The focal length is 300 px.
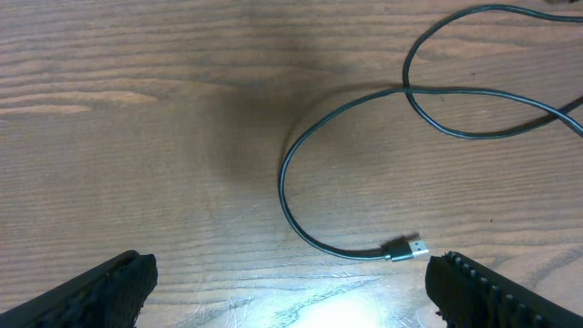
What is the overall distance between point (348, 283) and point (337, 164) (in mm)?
101

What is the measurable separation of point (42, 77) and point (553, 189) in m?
0.469

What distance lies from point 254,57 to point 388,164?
0.154 metres

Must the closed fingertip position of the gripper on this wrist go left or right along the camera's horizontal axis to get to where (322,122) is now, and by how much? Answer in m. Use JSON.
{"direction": "right", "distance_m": 0.027}

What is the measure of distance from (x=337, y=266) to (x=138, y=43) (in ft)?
0.882

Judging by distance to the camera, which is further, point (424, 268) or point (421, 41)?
point (421, 41)

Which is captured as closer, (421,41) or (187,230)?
(187,230)

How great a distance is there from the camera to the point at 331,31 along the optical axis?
27.3 cm

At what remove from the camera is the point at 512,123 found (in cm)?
26.3

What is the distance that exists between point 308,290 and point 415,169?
13.9cm

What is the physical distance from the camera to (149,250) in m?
0.249

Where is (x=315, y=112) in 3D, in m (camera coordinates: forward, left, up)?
(0.264, -0.020, 0.046)

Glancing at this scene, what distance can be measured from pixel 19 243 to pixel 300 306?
244mm

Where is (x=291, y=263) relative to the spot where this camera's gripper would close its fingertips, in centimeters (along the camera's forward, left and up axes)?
(15.3, 0.1, -5.0)

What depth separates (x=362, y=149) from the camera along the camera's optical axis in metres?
0.260

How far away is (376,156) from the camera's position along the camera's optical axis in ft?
0.851

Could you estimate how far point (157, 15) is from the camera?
0.275 metres

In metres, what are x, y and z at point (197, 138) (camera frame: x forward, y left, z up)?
(0.261, 0.085, 0.023)

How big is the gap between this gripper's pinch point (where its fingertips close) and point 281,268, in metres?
0.162

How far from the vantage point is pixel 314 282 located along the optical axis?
0.247 m

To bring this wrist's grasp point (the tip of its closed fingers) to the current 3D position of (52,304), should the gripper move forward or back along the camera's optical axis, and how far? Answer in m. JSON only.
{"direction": "back", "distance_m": 0.033}

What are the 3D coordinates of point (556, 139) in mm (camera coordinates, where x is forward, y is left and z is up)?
(261, -234, 22)

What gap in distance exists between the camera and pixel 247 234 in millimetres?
251

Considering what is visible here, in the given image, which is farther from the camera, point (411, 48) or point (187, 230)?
point (411, 48)

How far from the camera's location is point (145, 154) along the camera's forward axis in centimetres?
25.9
